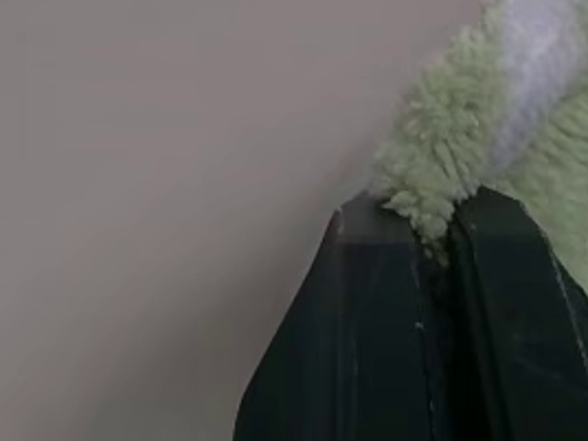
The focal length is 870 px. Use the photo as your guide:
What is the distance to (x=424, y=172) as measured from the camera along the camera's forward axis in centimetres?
8.8

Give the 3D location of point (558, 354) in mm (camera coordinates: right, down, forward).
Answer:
(21, 10, 67)

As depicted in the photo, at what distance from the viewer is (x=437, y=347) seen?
0.069m

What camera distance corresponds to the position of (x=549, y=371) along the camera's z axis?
2.60 inches

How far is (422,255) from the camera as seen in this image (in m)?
0.079

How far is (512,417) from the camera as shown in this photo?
2.47 inches

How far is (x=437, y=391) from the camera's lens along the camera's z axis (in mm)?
66

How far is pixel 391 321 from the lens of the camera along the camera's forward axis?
0.231 feet

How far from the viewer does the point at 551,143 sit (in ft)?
0.316

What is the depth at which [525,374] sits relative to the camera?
66 millimetres

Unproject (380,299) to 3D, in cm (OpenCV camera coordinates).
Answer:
(0.7, 0.6, 7.2)

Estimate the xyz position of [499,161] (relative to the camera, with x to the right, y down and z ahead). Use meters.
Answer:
(0.021, -0.006, 0.090)
